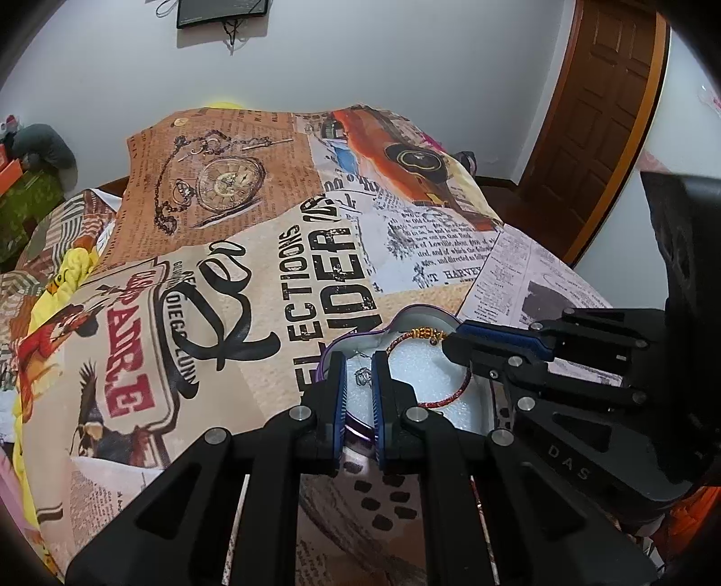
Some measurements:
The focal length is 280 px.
What's the distance from my viewpoint to the newspaper-print bedspread seen at <270, 270>?
(A) 9 inches
(B) 5 inches
A

What's the distance from my viewpoint to the plain white wall seen at <405, 59>?
(A) 42 inches
(B) 92 inches
(C) 442 inches
(D) 201 inches
A

What's the distance from my viewpoint to the point at <176, 354>?
(A) 7 inches
(B) 13 inches
A

What's the distance from my viewpoint to the point at <524, 367>?
(A) 4 inches
(B) 1 inch
(C) 2 inches
(D) 9 inches
A

What's the distance from my viewpoint to the point at <381, 306>?
(A) 3 inches
(B) 5 inches
(C) 9 inches
(D) 2 inches
C

What's the distance from my viewpoint to the point at <301, 107>?
(A) 31 inches
(B) 21 inches
(C) 14 inches
(D) 45 inches
D

Tell me the distance between the camera and the point at <380, 194>.
(A) 11 inches
(B) 24 inches
(C) 16 inches
(D) 35 inches
C

